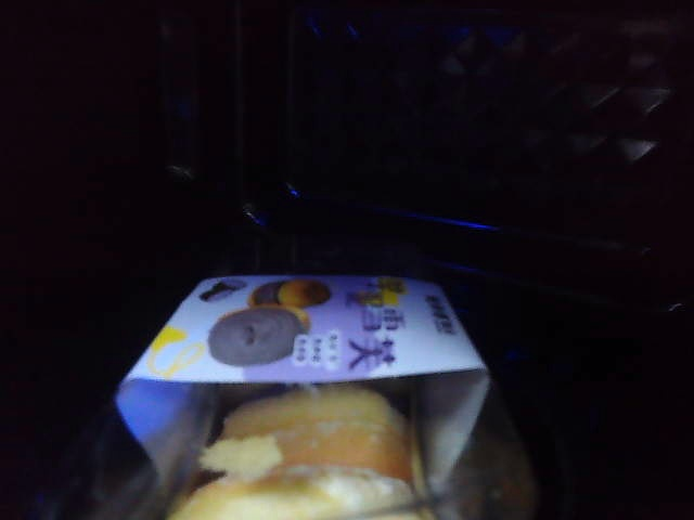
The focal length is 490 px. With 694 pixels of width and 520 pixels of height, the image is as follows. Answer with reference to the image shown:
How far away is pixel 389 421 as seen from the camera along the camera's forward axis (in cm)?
8.5

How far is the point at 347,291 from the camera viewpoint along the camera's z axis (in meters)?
0.112

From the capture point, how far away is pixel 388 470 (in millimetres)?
82

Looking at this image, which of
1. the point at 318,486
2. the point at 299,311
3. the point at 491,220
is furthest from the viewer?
the point at 491,220

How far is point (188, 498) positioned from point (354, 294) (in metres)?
0.052

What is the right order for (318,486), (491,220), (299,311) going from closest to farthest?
(318,486)
(299,311)
(491,220)

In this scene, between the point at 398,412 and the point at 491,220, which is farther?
the point at 491,220

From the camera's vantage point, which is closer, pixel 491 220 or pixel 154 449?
pixel 154 449

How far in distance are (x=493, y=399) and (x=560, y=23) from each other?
0.800ft

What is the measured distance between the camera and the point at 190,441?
0.083 m

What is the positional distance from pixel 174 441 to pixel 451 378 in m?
0.049

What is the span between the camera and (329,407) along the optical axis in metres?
0.086

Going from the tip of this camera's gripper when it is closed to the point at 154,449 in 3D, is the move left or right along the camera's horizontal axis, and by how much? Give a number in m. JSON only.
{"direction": "left", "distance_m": 0.024}

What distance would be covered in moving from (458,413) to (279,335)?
0.120 ft

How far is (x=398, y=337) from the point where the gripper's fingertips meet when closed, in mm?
28

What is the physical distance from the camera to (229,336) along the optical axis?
0.097 m

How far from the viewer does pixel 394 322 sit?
0.100 meters

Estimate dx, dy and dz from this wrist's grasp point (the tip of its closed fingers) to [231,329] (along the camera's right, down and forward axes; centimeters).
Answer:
(-1.6, -2.3, 0.3)

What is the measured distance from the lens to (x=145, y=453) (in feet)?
0.267

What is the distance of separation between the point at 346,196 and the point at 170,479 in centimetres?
27.3

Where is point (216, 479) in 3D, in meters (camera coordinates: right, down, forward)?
(-0.022, 0.036, 0.080)

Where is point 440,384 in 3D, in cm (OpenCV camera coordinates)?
(1.6, 2.3, 8.9)

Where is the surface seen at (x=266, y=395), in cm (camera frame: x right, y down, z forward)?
(-1.5, 2.4, 8.7)

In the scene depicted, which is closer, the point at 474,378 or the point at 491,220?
the point at 474,378

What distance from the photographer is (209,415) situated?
0.085 m

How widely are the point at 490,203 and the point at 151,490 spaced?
0.858ft
